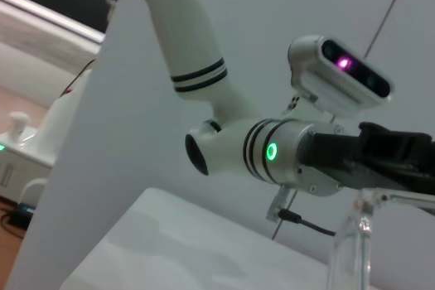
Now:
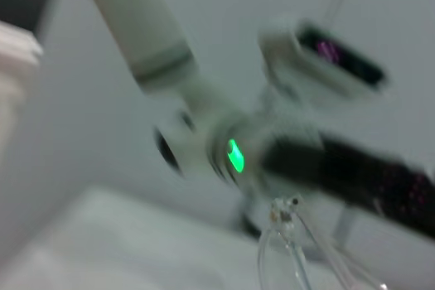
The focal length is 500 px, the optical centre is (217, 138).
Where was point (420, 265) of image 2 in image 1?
out of view
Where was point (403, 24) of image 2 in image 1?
out of view
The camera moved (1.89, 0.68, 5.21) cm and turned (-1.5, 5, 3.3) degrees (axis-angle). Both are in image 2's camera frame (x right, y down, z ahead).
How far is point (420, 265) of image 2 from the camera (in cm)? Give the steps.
In image 1: out of view, so can't triangulate
Estimated depth ~ 78.5 cm
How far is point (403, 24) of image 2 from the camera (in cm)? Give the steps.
In image 1: out of view, so can't triangulate
Estimated depth ~ 70.6 cm
